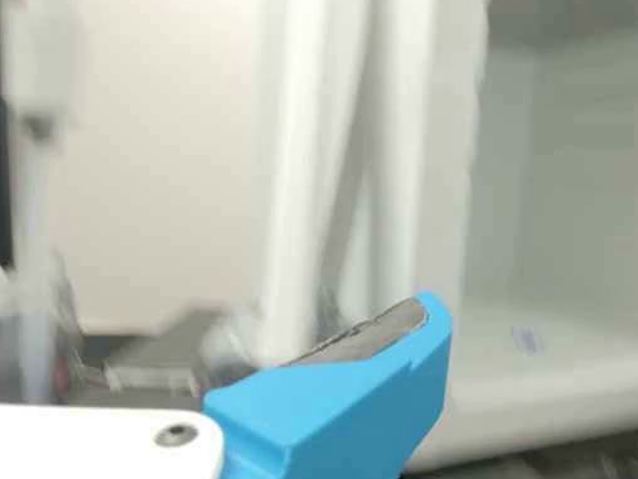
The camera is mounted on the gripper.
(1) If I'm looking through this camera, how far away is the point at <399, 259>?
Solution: Roughly 303 millimeters
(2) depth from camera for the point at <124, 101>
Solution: Roughly 1141 millimeters
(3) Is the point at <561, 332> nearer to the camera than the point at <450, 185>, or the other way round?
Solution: The point at <450, 185>
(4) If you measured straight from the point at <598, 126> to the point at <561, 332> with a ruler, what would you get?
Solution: Roughly 202 millimeters
